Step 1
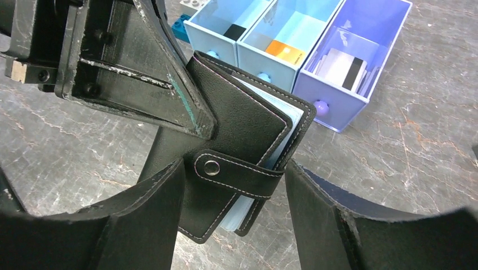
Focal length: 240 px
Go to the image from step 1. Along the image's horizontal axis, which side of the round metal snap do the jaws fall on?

Right.

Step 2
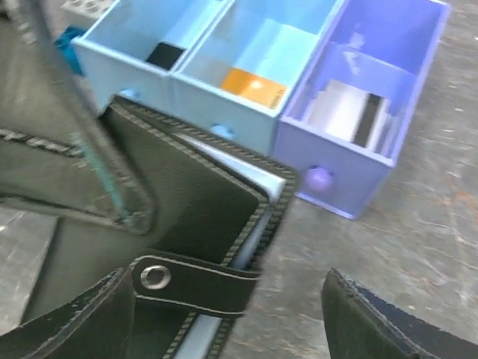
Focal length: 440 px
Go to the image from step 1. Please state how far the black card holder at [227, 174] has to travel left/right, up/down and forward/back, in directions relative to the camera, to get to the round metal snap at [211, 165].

Left by 0.9 cm, up by 0.5 cm, back by 0.1 cm.

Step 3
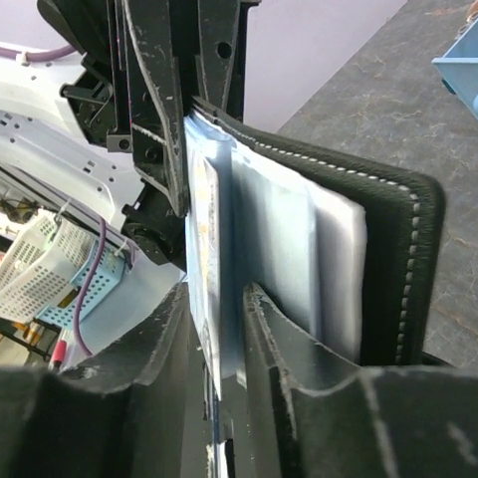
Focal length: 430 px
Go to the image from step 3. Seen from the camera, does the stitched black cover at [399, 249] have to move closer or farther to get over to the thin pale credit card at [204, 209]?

Farther.

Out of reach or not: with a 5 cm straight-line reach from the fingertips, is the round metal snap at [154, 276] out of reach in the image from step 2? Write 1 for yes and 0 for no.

0

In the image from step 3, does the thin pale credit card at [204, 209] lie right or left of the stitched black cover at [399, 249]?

Left.

